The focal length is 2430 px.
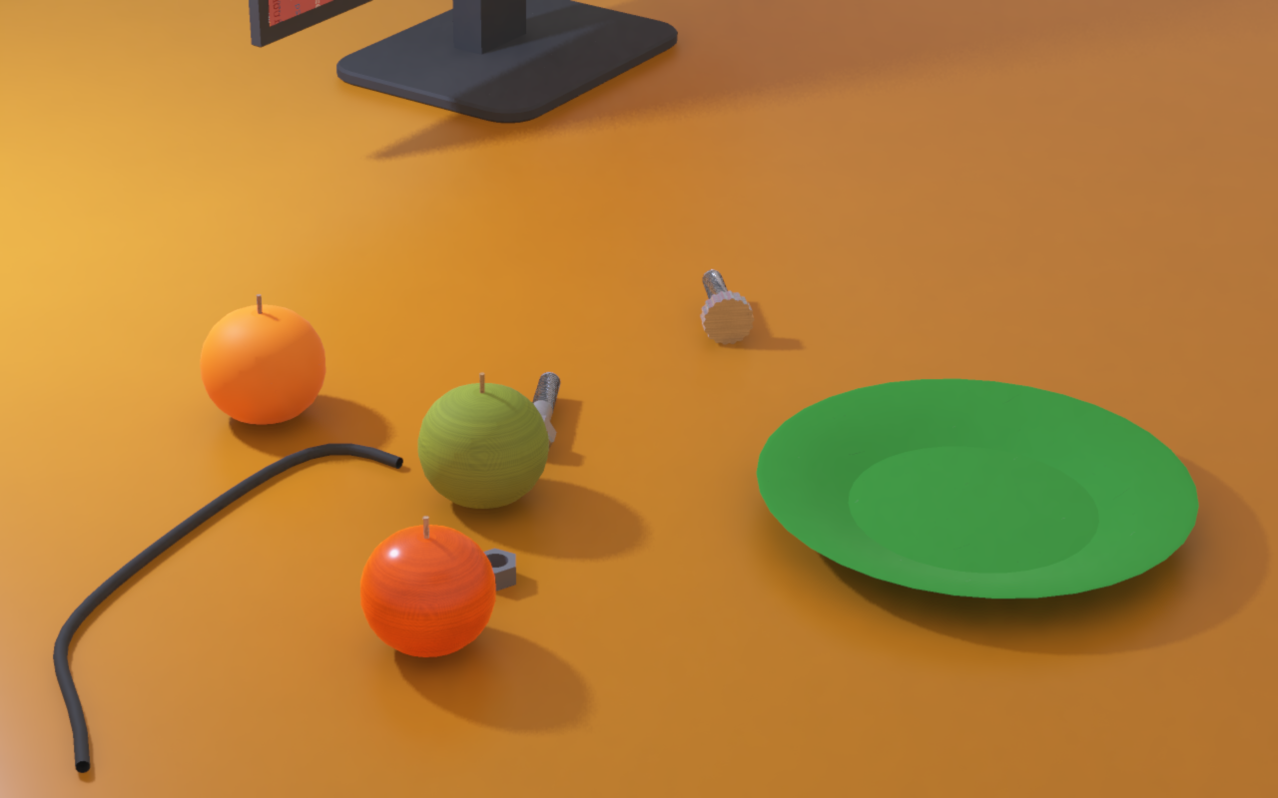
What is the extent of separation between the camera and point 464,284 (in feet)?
4.67

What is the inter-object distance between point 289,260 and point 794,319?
1.003 ft

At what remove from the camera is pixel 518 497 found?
3.886 feet

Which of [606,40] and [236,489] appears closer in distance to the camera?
[236,489]

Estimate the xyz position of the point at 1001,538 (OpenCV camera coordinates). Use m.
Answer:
(0.175, 0.067, 1.171)

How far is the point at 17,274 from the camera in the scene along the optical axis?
4.683ft

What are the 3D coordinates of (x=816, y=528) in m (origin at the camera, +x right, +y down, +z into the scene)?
(0.084, 0.062, 1.157)

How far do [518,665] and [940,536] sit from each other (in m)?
0.23

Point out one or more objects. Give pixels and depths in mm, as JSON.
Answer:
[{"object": "bolt", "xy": [724, 311], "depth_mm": 1349}]

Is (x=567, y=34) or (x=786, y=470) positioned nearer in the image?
(x=786, y=470)

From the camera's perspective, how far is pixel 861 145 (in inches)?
63.92

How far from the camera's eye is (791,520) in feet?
3.79

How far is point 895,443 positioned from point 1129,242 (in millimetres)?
317

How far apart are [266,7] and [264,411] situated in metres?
0.37

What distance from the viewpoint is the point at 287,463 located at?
1.23 m

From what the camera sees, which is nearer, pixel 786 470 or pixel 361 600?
pixel 361 600

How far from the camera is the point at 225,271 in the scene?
1.44 meters

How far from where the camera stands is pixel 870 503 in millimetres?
1199
